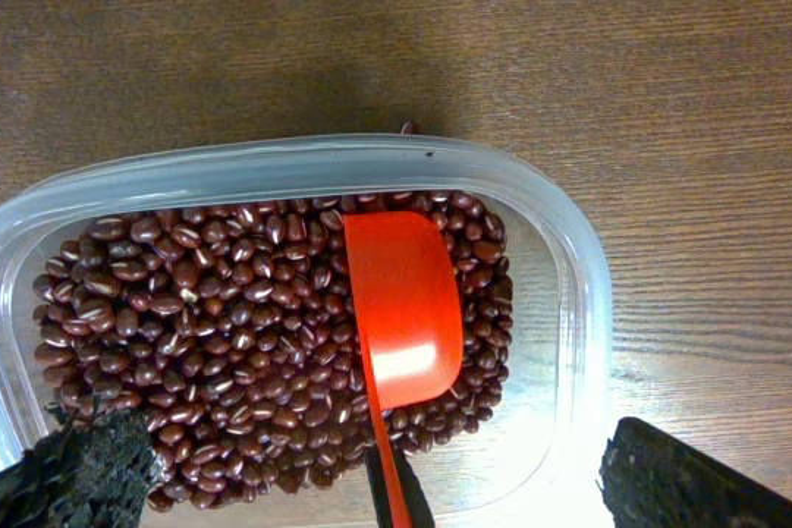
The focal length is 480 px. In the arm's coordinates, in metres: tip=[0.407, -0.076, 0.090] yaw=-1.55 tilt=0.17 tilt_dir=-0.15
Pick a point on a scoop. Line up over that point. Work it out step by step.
Scoop: pixel (404, 310)
Spot straight below the gripper: (381, 362)
Gap right in the picture ≈ 0.006 m
Gap up in the picture ≈ 0.014 m
Picture right, in the arm's axes = (cos(yaw), sin(yaw)) = (cos(-1.55), sin(-1.55)) = (0.021, -1.000)
Picture up, in the arm's axes = (-sin(yaw), cos(yaw)) = (1.000, 0.021)
Move = gap right × picture right + gap up × picture up = 0.006 × (0.021, -1.000) + 0.014 × (1.000, 0.021) = (0.014, -0.006) m
New position = tip + move = (0.407, -0.076) + (0.014, -0.006) = (0.421, -0.082) m
Length of the move = √(0.014² + (-0.006)²) = 0.015 m
Lined up to begin with (within 0.02 m)? 0.015 < 0.02, so yes
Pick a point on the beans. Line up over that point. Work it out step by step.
Beans: pixel (214, 338)
Spot straight below the gripper: (381, 362)
Gap right in the picture ≈ -0.047 m
Gap up in the picture ≈ 0.002 m
Picture right, in the arm's axes = (cos(yaw), sin(yaw)) = (cos(-1.55), sin(-1.55)) = (0.021, -1.000)
Picture up, in the arm's axes = (-sin(yaw), cos(yaw)) = (1.000, 0.021)
Move = gap right × picture right + gap up × picture up = -0.047 × (0.021, -1.000) + 0.002 × (1.000, 0.021) = (0.001, 0.047) m
New position = tip + move = (0.407, -0.076) + (0.001, 0.047) = (0.408, -0.029) m
Length of the move = √(0.001² + 0.047²) = 0.047 m
Lined up to begin with (within 0.02 m)? 0.047 ≥ 0.02, so no
